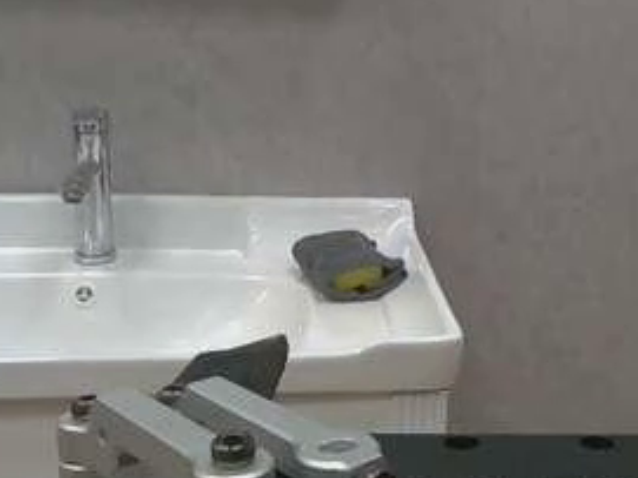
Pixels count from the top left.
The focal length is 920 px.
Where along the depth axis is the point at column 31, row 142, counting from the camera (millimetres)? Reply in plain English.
The distance between the lens and the point at column 31, row 142 is 1265 millimetres.
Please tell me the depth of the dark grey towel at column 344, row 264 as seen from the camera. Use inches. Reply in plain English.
The camera is separated from the dark grey towel at column 344, row 264 by 42.3 inches.
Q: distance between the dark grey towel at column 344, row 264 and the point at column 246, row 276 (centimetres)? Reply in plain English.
The distance separating the dark grey towel at column 344, row 264 and the point at column 246, row 276 is roughly 16.4 centimetres.
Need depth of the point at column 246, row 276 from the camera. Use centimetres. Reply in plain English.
The distance from the camera to the point at column 246, row 276 is 118.7 centimetres.
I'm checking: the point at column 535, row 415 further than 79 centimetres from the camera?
Yes.
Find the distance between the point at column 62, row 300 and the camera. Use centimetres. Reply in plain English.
The estimated depth of the point at column 62, row 300 from the camera is 118.1 centimetres.
